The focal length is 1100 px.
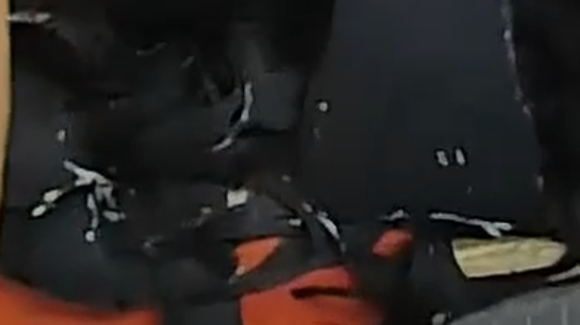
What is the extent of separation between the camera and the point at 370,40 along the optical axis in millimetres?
490

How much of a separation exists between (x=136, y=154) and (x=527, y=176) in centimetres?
18.2

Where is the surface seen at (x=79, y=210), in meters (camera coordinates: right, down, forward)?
(-0.096, 0.022, 0.528)

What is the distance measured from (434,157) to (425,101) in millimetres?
25

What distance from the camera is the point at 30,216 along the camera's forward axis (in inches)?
20.38

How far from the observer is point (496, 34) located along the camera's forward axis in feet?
1.56

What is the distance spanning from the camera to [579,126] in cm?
47.3

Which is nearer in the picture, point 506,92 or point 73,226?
point 506,92

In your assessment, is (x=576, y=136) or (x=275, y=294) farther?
(x=275, y=294)

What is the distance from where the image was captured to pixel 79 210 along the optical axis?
0.53m

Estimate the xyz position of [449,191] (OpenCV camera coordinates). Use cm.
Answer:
(7.1, 1.3, 49.1)

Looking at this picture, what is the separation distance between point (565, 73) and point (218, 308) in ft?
0.65

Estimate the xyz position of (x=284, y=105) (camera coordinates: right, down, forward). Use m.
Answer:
(-0.002, -0.026, 0.515)

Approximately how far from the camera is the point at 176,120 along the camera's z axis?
52.6 cm

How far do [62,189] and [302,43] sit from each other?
0.13m

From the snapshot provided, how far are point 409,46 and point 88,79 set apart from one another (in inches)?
5.84

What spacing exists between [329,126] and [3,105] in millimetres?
150

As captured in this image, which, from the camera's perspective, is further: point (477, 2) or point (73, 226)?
point (73, 226)

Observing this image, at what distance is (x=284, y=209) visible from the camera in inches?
20.76

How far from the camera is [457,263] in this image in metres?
0.48

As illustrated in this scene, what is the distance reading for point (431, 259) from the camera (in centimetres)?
48.5
